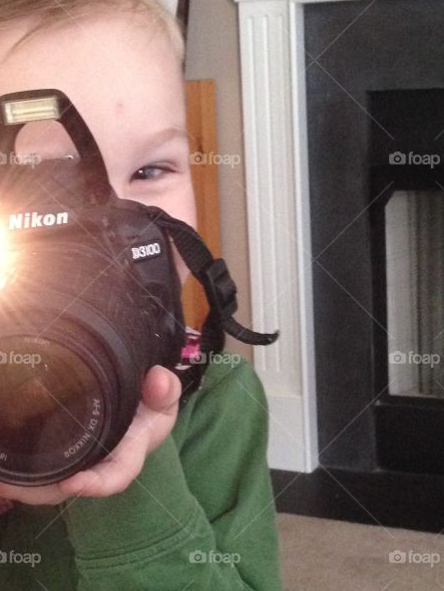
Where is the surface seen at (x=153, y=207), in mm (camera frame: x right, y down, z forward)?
(-35, -45, 559)

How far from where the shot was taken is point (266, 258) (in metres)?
2.24

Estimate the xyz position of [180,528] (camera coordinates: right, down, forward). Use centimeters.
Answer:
(-2, 11, 52)

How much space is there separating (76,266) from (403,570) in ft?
5.07

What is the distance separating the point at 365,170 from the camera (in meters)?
2.16

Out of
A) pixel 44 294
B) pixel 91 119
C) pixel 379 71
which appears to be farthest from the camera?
pixel 379 71

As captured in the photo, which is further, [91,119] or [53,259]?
[91,119]

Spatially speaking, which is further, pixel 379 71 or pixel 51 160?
pixel 379 71

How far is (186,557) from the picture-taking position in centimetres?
52

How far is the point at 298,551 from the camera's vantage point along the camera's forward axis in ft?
6.49

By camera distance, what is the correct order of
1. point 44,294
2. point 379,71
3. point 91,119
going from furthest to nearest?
point 379,71, point 91,119, point 44,294

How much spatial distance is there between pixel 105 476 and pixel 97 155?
0.16m

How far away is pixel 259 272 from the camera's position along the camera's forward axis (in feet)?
7.38

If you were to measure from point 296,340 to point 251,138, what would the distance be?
0.42 meters

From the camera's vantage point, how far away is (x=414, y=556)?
195 centimetres

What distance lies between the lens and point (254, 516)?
611mm

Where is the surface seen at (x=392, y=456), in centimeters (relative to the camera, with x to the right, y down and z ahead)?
(35, 33, 226)

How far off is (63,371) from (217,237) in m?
1.86

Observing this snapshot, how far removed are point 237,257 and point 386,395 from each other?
427 millimetres

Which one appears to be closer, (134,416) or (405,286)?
(134,416)

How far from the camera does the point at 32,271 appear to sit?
18.4 inches

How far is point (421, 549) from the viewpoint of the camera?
197 centimetres

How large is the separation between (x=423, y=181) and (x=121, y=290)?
178cm
